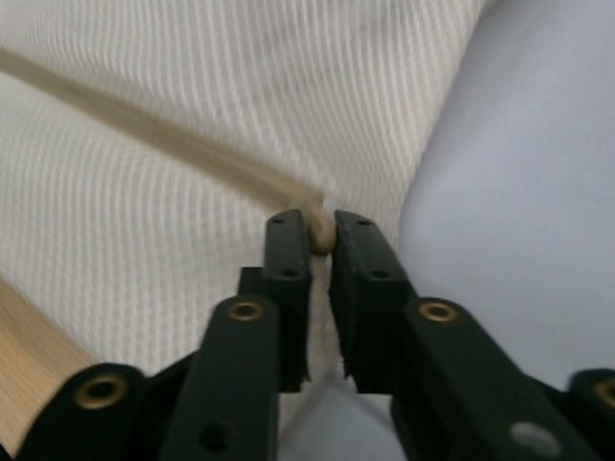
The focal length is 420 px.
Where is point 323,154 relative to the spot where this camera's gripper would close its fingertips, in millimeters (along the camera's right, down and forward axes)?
(4, -30, 16)

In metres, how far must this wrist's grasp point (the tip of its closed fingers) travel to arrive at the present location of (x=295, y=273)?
0.034

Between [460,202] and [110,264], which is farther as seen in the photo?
[460,202]

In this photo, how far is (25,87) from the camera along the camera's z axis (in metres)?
0.185

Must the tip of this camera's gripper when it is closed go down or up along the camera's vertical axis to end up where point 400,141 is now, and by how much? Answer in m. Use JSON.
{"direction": "up", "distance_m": 0.036}

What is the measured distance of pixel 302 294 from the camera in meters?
0.076

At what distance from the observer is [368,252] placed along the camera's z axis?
0.284 ft

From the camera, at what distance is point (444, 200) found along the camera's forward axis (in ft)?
0.495

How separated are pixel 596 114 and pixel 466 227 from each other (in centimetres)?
6.9

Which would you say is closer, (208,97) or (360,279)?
(360,279)

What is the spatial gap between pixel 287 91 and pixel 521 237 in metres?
0.090

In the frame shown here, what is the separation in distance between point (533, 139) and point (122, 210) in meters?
0.149

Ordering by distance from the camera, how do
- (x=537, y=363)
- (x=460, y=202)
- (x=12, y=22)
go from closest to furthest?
1. (x=537, y=363)
2. (x=460, y=202)
3. (x=12, y=22)

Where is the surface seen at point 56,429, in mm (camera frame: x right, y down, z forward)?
(-31, 25, 49)

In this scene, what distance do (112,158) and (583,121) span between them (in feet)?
0.572

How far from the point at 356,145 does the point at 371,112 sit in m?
0.013

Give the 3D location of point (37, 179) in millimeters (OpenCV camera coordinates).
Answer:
(-106, -20, 156)

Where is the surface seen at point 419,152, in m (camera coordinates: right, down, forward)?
(0.038, -0.027, 0.145)

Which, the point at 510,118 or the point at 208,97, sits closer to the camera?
the point at 208,97

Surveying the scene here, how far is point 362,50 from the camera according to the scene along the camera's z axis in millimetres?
134

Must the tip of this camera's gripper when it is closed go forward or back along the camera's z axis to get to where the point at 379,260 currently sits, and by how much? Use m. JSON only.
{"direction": "back", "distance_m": 0.029}

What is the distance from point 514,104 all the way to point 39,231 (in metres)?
0.187

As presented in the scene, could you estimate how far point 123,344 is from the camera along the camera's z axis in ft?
0.383

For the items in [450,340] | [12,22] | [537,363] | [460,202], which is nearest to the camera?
[450,340]

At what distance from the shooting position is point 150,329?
0.116 metres

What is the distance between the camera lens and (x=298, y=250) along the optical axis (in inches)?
3.42

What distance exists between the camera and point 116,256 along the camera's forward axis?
130 millimetres
